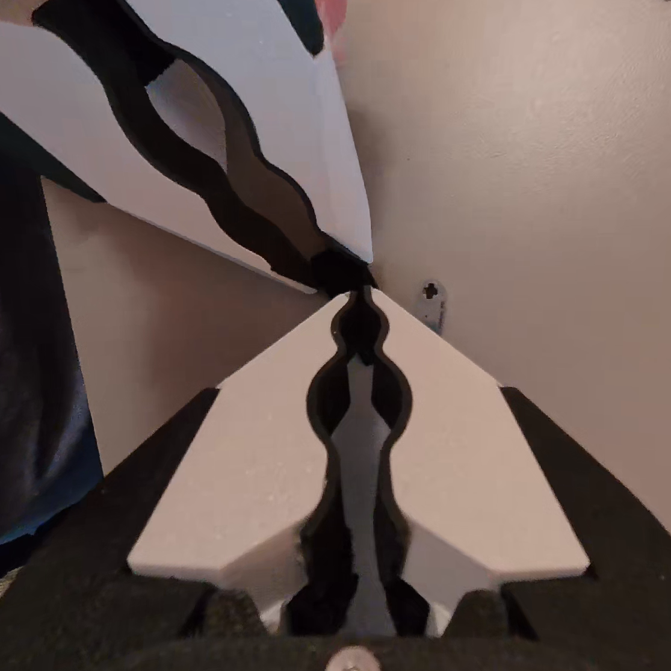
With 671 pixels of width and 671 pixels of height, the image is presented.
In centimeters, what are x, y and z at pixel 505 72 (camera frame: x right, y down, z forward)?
(5.4, -8.2, 15.1)

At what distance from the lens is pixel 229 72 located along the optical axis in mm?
103

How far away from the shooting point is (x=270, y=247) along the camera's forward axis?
14.3 cm

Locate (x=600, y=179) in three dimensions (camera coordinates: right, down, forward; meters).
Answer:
(0.077, -0.045, 0.137)

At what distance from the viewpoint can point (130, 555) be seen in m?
0.066

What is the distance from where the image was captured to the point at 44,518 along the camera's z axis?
31.7 cm

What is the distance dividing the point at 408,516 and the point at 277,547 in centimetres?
1.9

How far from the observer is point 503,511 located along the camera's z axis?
0.070m

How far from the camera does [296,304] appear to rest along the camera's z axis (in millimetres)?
172

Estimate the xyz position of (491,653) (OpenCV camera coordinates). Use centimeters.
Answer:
(1.7, 3.4, 5.0)

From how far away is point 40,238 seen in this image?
0.858 feet

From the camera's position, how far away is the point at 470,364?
0.328 ft

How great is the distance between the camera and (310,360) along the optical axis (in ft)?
0.336
